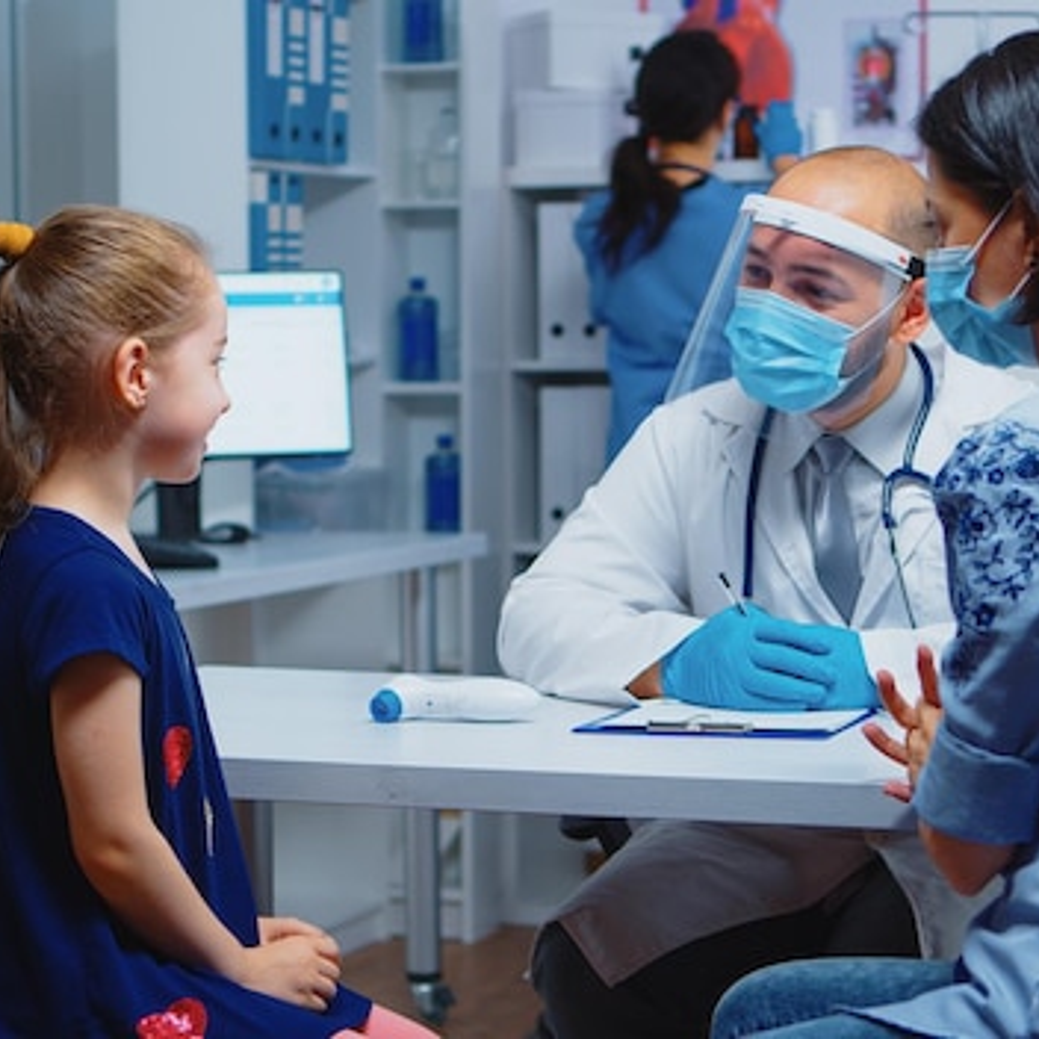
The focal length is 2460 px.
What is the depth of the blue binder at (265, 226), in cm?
429.3
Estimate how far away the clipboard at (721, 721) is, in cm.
213.7
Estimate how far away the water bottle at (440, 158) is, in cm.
473.0
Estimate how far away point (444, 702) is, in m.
2.193
